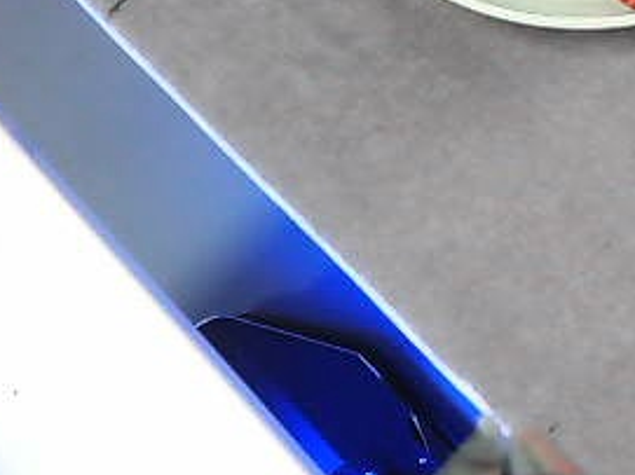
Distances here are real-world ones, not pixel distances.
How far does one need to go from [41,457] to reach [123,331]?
4.7 cm

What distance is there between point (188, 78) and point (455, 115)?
0.096 m

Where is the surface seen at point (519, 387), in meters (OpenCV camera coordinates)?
(0.062, 0.047, 0.325)

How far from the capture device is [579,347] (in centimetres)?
32.2

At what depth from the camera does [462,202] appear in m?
0.345

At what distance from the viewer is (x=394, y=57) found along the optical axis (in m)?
0.366

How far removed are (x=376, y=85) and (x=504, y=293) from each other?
3.41 inches

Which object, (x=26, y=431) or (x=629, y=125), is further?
(x=26, y=431)

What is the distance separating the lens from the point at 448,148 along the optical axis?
1.154 ft

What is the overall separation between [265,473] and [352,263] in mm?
72

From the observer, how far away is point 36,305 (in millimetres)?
374

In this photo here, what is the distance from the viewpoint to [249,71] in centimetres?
37.9

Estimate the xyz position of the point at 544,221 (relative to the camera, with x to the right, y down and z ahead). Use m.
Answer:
(0.073, -0.005, 0.336)

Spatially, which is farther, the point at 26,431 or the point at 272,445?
the point at 26,431

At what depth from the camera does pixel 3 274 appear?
38.1 cm

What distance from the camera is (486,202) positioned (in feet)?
1.126

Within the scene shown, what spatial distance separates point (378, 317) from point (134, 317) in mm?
79

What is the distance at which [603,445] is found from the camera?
0.313 meters

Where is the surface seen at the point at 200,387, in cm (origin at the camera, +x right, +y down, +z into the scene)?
(-3.7, 4.8, 35.0)

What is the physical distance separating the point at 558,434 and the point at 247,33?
0.580 feet
